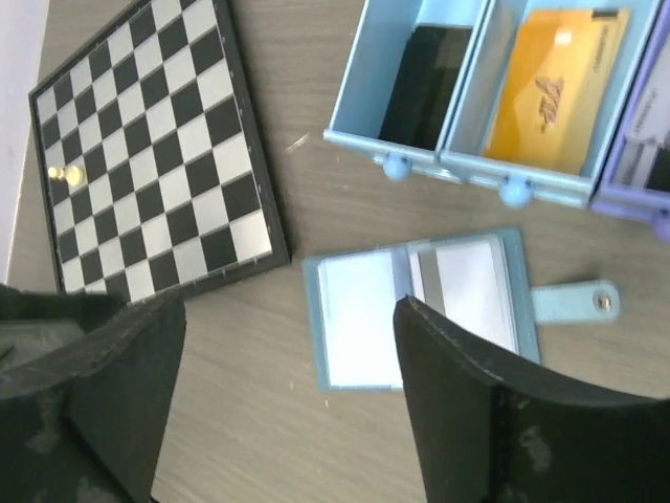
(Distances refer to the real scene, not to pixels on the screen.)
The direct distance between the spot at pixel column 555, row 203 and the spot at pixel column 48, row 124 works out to 54.1cm.
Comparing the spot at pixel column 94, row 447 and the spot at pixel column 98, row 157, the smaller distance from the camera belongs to the spot at pixel column 94, row 447.
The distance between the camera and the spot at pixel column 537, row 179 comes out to 23.8cm.
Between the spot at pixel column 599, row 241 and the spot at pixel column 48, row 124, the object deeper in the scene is the spot at pixel column 48, row 124.
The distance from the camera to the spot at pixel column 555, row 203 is 29.5cm.
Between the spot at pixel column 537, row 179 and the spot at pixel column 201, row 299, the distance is 30.6cm.
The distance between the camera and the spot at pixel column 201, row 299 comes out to 42.3cm.
